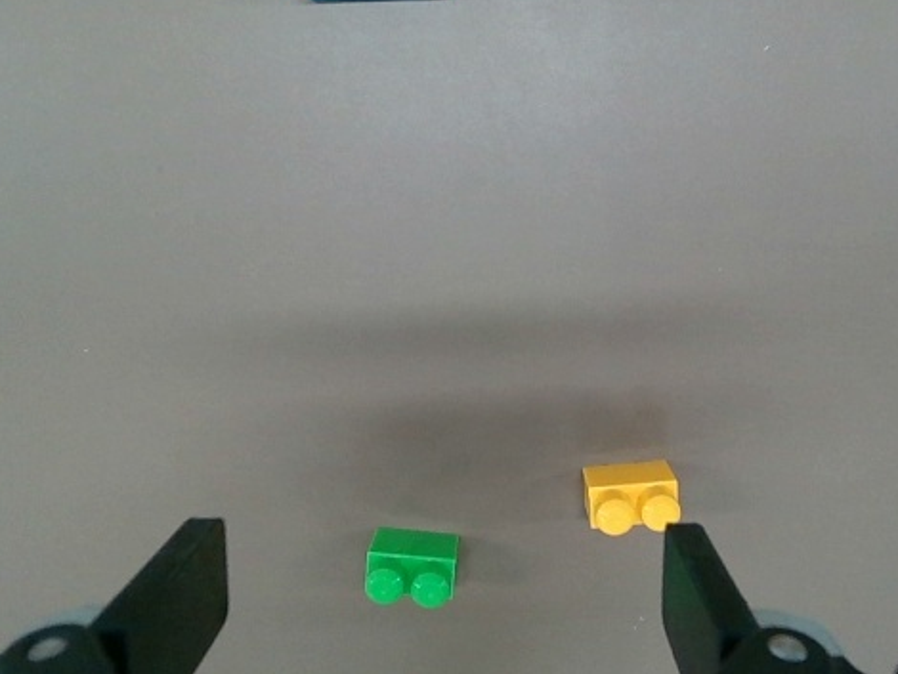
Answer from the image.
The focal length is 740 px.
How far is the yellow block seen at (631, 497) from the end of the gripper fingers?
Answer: 37 centimetres
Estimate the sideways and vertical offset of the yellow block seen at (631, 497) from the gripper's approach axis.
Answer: right: 10 centimetres / down: 13 centimetres
